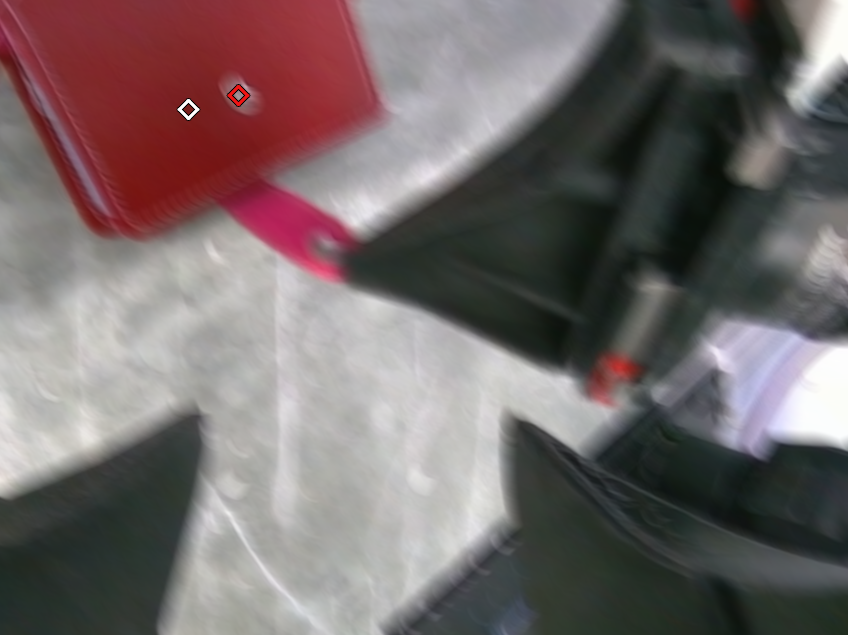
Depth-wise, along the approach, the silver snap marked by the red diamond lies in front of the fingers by 11 centimeters.
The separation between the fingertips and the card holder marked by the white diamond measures 11 centimeters.
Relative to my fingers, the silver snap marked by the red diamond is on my left.
